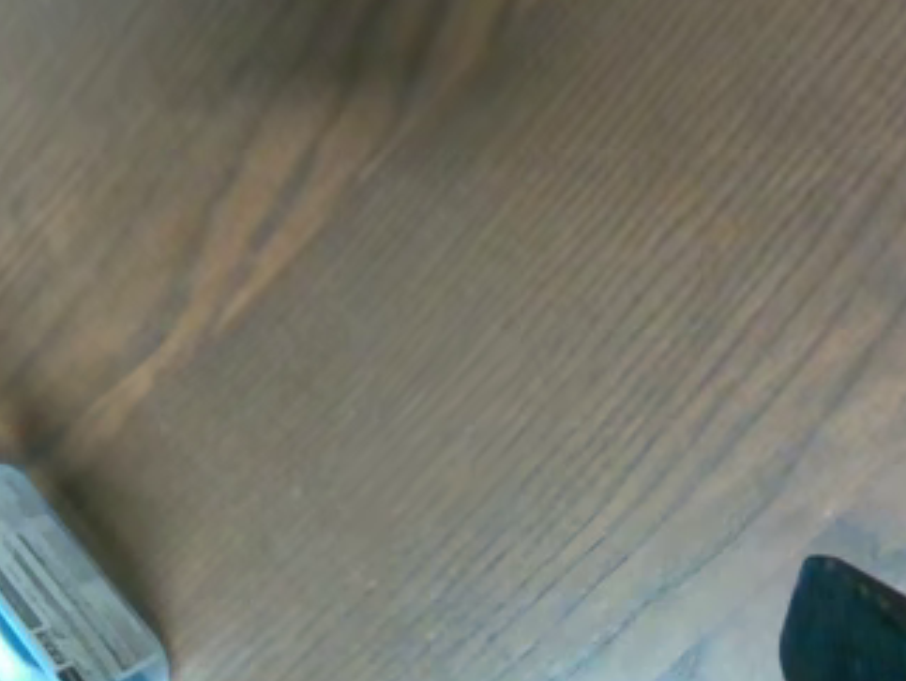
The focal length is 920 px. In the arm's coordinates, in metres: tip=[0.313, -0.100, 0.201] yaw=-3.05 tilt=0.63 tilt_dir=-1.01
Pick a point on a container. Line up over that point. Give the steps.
Container: pixel (23, 659)
Going straight down, the gripper lands at: (538, 479)
Offset right in the picture: about -0.146 m
Offset up in the picture: about -0.054 m
Picture right, in the arm's axes = (cos(yaw), sin(yaw)) = (cos(-3.05), sin(-3.05)) = (-0.996, -0.091)
Picture up, in the arm's axes = (-sin(yaw), cos(yaw)) = (0.091, -0.996)
Move = offset right * picture right + offset up * picture up = -0.146 * (-0.996, -0.091) + (-0.054) * (0.091, -0.996) = (0.141, 0.067) m
Goal = tip + move = (0.313, -0.100) + (0.141, 0.067) = (0.454, -0.033) m
Length of the move = sqrt(0.141^2 + 0.067^2) = 0.156 m
Lined up before moving (within 0.02 m)? 0.156 >= 0.02, so no
